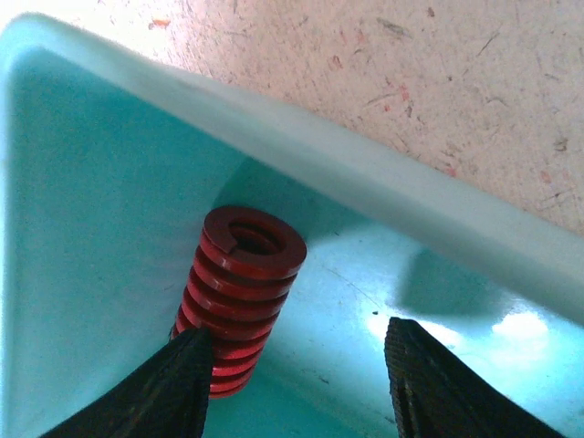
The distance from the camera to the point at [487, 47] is 8.3 cm.
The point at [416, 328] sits 8.1 cm from the camera.
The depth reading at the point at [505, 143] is 8.7 cm.
